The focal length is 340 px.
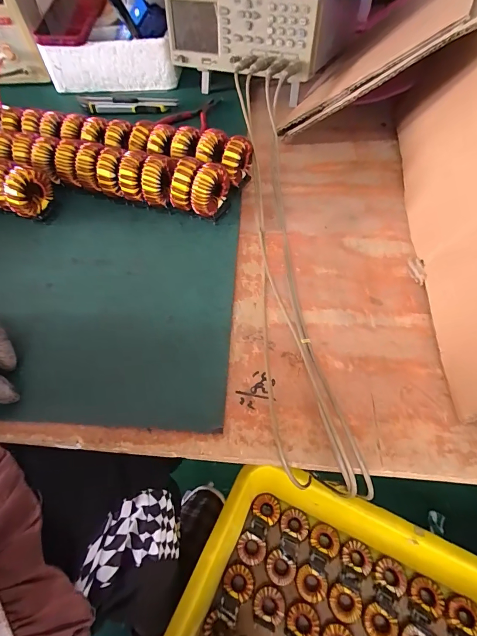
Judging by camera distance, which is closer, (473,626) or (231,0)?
(231,0)

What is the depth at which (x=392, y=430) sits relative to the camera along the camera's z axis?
23.6 cm

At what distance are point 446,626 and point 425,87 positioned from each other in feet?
2.464

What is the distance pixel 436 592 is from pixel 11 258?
2.399 feet

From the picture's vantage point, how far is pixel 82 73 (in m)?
0.526

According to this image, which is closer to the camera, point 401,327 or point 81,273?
point 401,327

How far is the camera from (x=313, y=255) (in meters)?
0.337

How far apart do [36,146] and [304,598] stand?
70.9cm

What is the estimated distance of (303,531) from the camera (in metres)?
0.560

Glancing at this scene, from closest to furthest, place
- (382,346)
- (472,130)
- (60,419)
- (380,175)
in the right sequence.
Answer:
(60,419)
(382,346)
(472,130)
(380,175)

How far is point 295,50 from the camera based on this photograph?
413 millimetres

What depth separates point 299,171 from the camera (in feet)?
1.370

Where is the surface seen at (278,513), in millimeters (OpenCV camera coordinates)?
(68, 338, 581)

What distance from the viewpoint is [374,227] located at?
0.354m

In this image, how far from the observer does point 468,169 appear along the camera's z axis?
29.8cm

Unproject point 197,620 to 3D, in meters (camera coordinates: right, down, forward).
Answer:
(-0.054, 0.403, 0.448)

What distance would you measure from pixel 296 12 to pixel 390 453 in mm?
475

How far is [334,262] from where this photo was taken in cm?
32.8

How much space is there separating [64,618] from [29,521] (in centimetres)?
7.3

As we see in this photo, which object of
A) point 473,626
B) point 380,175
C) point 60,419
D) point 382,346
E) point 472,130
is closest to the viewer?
point 60,419

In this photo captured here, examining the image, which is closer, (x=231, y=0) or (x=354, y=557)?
(x=231, y=0)

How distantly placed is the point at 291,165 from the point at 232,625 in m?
0.652

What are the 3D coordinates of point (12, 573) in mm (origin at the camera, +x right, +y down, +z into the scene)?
(-149, 169, 221)
